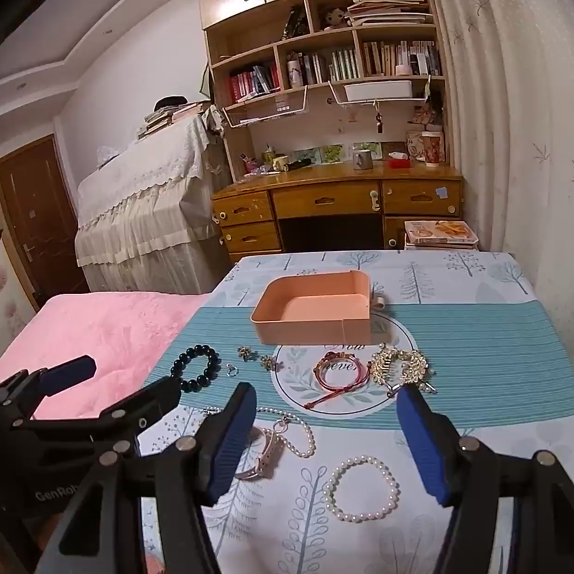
Query: The pink tray less wide than 10 cm?
Result: No.
Query: Ranking the tree-print cloth seen at (x=275, y=538) and the pink tray by distance from the camera, which comes out farther? Answer in a sentence.
Result: That's the pink tray.
Query: Is the printed circle or the jewelry seen at (x=329, y=490) the nearer one? Answer in a sentence.
Result: The jewelry is nearer the lens.
Query: Measure how far the jewelry seen at (x=329, y=490) and the pink tray seen at (x=313, y=309) are from each other. I need it in cm. Tell me briefly.
Result: Straight line: 30.3 cm.
